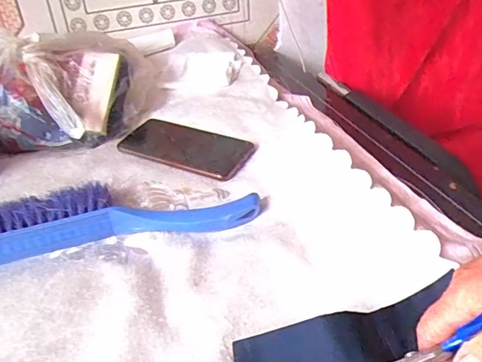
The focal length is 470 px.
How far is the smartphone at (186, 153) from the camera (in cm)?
59.7
